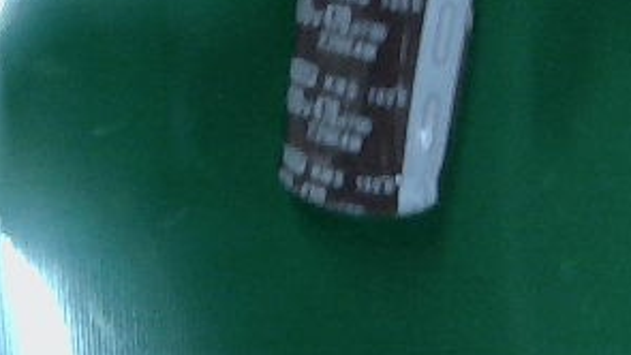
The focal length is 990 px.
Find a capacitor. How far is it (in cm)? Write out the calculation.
Location: (379, 63)
Edges: (294, 53), (462, 70)
Size in pixels = √((462 - 294)² + (70 - 53)²) = 169 px
Physical size ≈ 3.3 cm
Depth = focal length · physical size / size in pixels = 990 · 3.3 / 169 = 19.3 cm
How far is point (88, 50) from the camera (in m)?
0.196
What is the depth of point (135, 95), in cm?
19.8
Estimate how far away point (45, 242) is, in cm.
20.6
